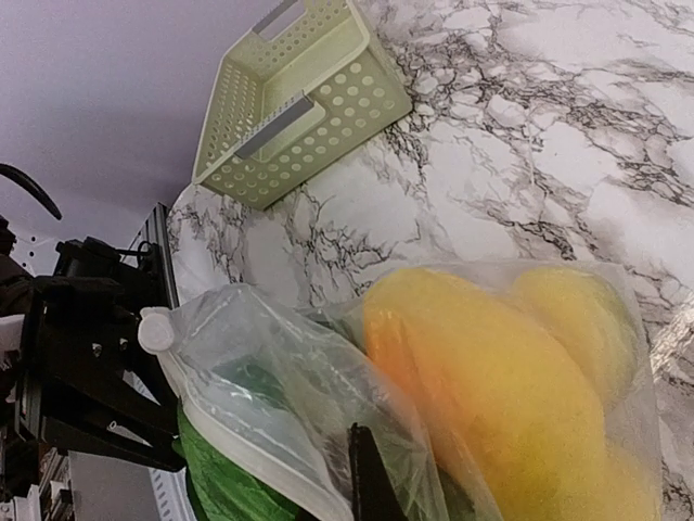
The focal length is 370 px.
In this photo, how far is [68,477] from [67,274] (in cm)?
50.3

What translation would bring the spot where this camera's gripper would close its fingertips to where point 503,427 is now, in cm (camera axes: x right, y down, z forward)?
(6.7, 1.8, 3.9)

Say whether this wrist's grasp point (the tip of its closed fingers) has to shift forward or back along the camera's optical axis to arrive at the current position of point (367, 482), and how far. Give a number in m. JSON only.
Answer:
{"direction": "back", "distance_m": 0.026}

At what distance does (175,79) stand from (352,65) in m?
0.411

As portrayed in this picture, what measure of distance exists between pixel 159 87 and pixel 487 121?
51.3 cm

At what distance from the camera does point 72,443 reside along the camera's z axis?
0.137m

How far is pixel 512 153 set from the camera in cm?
23.0

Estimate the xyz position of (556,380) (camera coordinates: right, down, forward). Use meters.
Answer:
(0.092, 0.052, 0.133)

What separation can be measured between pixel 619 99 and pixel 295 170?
278 millimetres

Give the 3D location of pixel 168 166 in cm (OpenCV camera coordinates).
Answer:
(-30.5, -16.4, 61.6)

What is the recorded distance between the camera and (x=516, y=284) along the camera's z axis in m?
0.185

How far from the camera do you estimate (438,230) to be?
24.6cm

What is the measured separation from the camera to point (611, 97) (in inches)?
7.54

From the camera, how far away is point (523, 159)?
0.730 ft

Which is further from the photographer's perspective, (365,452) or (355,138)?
(355,138)

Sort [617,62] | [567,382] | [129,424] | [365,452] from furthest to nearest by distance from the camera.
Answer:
[617,62], [129,424], [567,382], [365,452]

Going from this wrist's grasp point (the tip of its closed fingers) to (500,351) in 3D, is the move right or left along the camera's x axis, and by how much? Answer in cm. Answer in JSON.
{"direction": "right", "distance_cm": 6.8}

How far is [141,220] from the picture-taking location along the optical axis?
26.24 inches

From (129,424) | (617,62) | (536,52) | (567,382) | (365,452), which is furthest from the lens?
(536,52)

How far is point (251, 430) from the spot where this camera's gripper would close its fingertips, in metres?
0.026

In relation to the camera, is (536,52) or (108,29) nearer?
(536,52)

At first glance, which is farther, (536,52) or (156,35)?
(156,35)

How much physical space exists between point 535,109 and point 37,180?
2.475 ft

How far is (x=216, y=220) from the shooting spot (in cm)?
45.2

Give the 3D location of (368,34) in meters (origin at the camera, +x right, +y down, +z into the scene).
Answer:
(0.022, -0.165, 0.243)

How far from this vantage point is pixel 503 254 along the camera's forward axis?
0.209 metres

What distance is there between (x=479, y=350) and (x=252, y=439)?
0.333 feet
